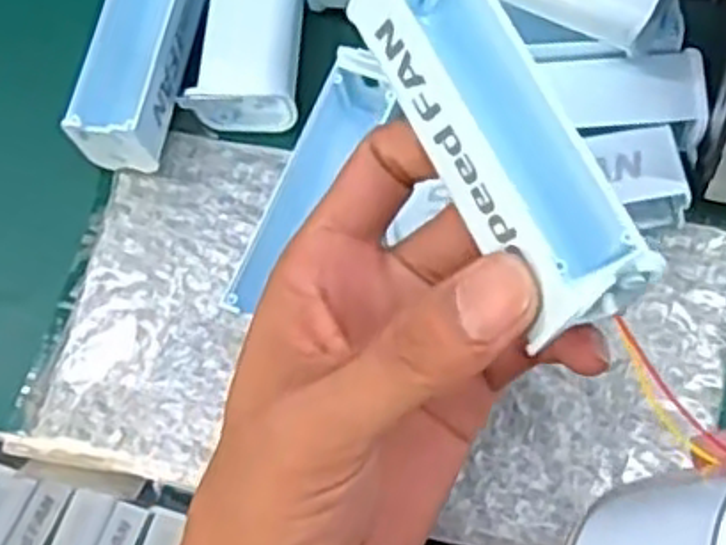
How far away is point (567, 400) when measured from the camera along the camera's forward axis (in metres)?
0.324

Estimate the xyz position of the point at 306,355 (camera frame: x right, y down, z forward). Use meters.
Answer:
(-0.014, 0.021, 0.261)

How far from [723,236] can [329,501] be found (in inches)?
6.91

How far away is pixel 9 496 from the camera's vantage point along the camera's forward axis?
2.657 ft

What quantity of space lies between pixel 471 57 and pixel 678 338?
0.134m

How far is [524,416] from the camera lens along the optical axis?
0.323m

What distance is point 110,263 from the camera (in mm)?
366

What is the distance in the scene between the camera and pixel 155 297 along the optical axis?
14.18 inches

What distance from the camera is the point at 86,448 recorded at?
1.142 feet

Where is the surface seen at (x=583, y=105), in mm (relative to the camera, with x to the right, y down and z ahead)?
(76, -58, 332)

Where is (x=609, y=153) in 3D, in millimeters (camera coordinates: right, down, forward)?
(84, -40, 325)

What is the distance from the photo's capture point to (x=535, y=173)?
0.242 m

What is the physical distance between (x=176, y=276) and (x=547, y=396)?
0.449 feet

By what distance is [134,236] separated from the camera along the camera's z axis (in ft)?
1.206

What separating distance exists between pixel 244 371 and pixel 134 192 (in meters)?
0.128

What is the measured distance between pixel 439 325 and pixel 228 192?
16.2 cm

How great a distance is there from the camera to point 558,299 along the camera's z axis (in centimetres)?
21.3

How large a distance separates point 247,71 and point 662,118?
150 mm
